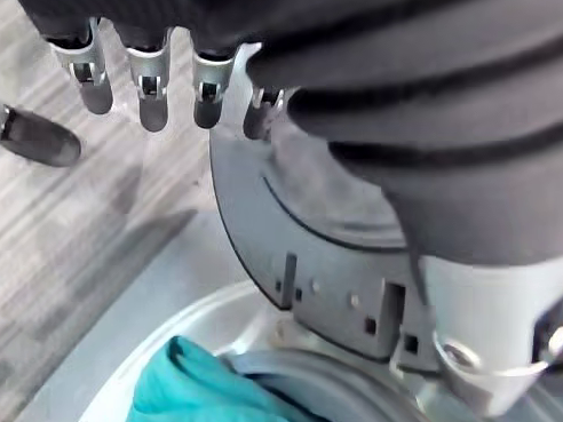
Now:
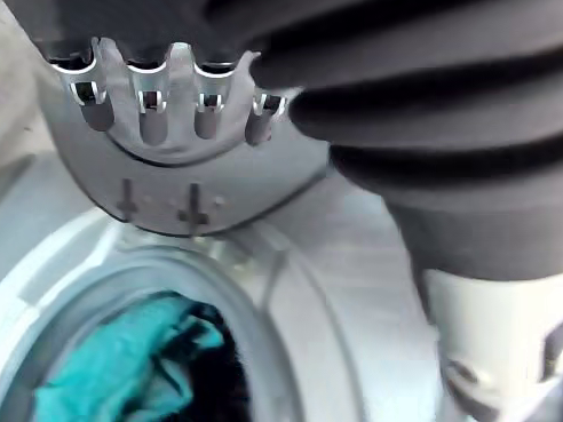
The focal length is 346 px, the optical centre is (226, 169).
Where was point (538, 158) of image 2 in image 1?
on the gripper
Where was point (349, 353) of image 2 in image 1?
out of view
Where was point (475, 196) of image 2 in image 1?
on the gripper
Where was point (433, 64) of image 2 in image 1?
on the gripper
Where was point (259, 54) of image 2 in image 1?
on the gripper
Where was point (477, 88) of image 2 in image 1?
on the gripper
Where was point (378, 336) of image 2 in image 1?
out of view
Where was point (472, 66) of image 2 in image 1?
on the gripper
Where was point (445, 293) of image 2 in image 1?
on the gripper
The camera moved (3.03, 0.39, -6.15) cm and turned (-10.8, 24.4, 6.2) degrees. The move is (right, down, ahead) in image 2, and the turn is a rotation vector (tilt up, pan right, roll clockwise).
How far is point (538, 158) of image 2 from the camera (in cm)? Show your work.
Match in image 1: it moves with the camera, so can't triangulate
Depth: about 5.6 cm
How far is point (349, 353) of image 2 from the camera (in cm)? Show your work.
Match in image 1: out of view, so can't triangulate
Depth: about 20.7 cm
